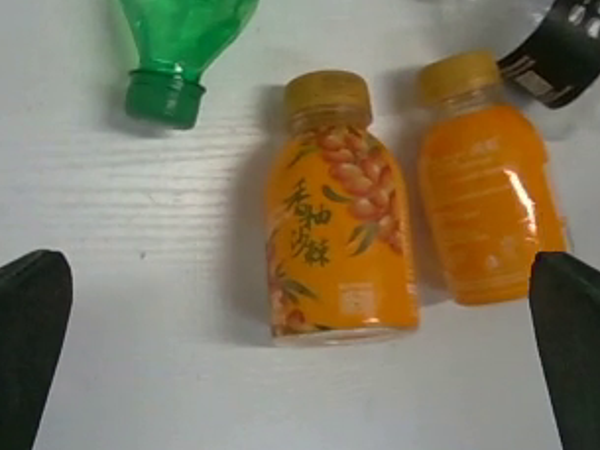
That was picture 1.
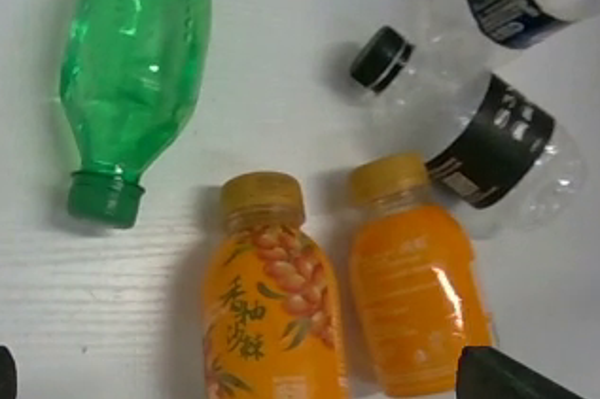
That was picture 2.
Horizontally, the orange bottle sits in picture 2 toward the right.
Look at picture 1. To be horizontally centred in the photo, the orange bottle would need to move left.
